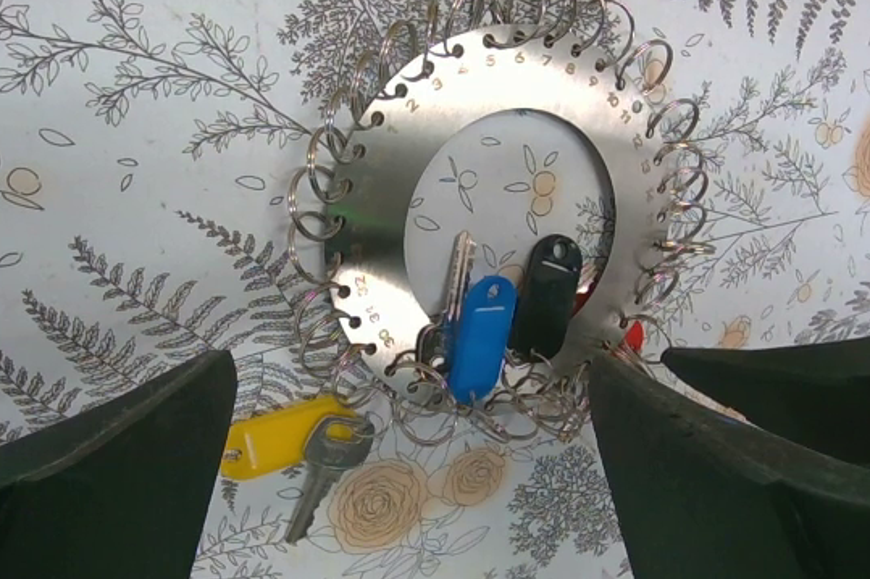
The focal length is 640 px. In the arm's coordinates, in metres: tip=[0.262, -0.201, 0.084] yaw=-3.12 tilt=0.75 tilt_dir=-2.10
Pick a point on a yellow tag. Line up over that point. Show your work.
Yellow tag: pixel (263, 442)
Spot straight below the gripper: (322, 302)
Error right in the image ≈ -0.022 m
Error up in the image ≈ -0.045 m
Image right, in the arm's axes = (cos(yaw), sin(yaw)) = (cos(-3.12), sin(-3.12)) = (-1.000, -0.022)
Image up, in the arm's axes = (-sin(yaw), cos(yaw)) = (0.022, -1.000)
Move = error right × image right + error up × image up = -0.022 × (-1.000, -0.022) + (-0.045) × (0.022, -1.000) = (0.021, 0.045) m
Goal = tip + move = (0.262, -0.201) + (0.021, 0.045) = (0.283, -0.156) m
Distance to move = √(0.021² + 0.045²) = 0.050 m
Lined up already (within 0.02 m)? 0.050 ≥ 0.02, so no
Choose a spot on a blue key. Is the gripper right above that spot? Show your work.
Blue key: pixel (486, 316)
Spot straight below the gripper: (322, 302)
Error right in the image ≈ 0.054 m
Error up in the image ≈ -0.008 m
Image right, in the arm's axes = (cos(yaw), sin(yaw)) = (cos(-3.12), sin(-3.12)) = (-1.000, -0.022)
Image up, in the arm's axes = (-sin(yaw), cos(yaw)) = (0.022, -1.000)
Move = error right × image right + error up × image up = 0.054 × (-1.000, -0.022) + (-0.008) × (0.022, -1.000) = (-0.054, 0.007) m
Goal = tip + move = (0.262, -0.201) + (-0.054, 0.007) = (0.208, -0.194) m
Distance to move = √((-0.054)² + 0.007²) = 0.054 m
Lined up (within 0.02 m)? 0.054 ≥ 0.02, so no
